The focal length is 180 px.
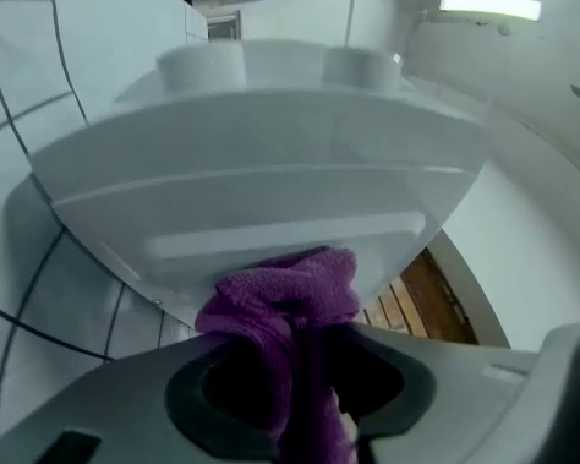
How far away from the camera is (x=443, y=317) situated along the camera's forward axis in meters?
0.462

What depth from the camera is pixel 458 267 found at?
43.4cm

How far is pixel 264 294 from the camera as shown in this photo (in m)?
0.084

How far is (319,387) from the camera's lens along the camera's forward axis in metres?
0.082

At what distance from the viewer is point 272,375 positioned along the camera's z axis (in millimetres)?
76

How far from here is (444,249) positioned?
48.4cm

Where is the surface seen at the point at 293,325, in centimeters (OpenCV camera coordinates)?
(0.1, 4.6, 8.6)

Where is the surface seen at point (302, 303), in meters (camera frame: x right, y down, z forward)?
(0.006, 0.034, 0.085)

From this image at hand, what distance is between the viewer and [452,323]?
0.445 m

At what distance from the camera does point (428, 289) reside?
1.738 ft

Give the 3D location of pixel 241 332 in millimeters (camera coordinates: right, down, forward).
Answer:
(-22, 45, 76)

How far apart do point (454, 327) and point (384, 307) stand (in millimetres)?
266

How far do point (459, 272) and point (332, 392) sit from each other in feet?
1.943

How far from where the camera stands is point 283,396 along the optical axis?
0.250ft

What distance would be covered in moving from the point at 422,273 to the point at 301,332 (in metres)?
0.680

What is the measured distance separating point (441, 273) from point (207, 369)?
69.5 centimetres
